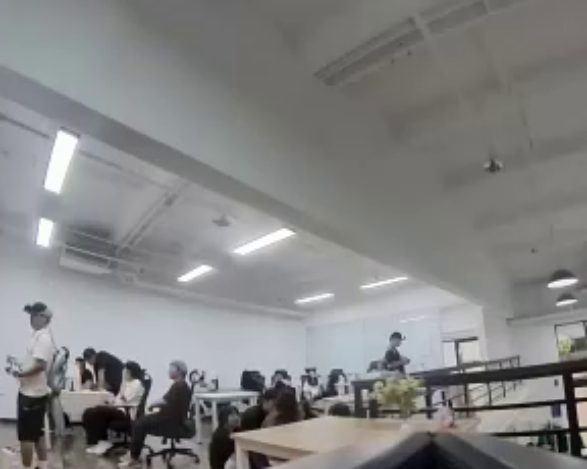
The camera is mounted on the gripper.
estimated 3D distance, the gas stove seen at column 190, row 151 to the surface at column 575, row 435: Not in view
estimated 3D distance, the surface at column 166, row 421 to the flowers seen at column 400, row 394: 3.44 m
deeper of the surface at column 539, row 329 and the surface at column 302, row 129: The surface at column 539, row 329
